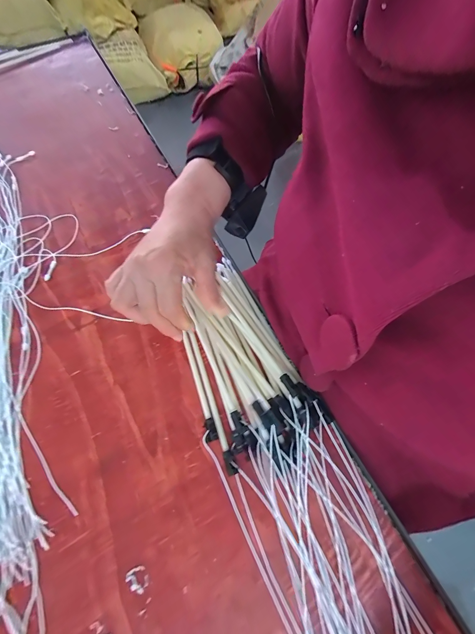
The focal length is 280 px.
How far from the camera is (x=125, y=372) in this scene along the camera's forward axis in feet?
1.074

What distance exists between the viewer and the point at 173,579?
0.248 meters

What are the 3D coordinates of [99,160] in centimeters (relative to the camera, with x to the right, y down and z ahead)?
(-22.1, -25.1, 45.1)

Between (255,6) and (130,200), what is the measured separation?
1998 mm

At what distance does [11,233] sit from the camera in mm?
403

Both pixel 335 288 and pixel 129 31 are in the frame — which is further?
pixel 129 31

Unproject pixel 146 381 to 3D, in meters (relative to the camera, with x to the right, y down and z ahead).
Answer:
(-0.104, 0.074, 0.321)

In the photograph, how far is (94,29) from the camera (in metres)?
1.545

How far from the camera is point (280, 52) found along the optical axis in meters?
0.262

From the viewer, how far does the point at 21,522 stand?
0.868 ft

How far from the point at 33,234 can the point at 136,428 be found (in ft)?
1.062

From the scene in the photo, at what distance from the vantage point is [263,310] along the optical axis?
342 millimetres

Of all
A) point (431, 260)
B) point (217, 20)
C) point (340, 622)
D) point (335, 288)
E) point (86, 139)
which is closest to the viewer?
point (431, 260)

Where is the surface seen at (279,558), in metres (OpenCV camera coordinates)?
(0.039, 0.222, 0.254)

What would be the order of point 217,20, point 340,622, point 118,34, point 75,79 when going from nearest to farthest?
point 340,622
point 75,79
point 118,34
point 217,20

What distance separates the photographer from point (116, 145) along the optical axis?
470mm

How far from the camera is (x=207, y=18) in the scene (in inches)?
68.16

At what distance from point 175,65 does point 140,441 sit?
6.491 ft

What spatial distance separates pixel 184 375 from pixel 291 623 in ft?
0.779

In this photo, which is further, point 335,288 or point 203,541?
point 203,541

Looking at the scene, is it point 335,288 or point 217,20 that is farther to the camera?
point 217,20

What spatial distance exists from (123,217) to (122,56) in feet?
5.477

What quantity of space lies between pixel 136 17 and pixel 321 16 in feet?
8.092
